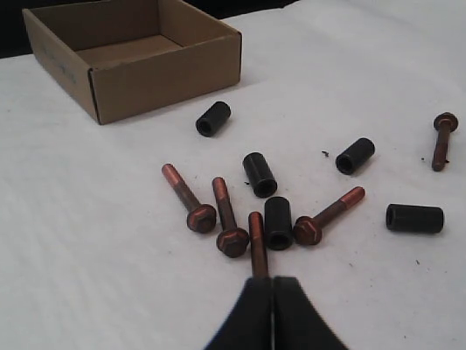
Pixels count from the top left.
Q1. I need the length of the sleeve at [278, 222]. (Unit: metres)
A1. 0.04 metres

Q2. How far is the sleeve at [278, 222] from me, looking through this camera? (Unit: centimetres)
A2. 27 centimetres

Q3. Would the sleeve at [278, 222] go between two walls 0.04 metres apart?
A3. yes

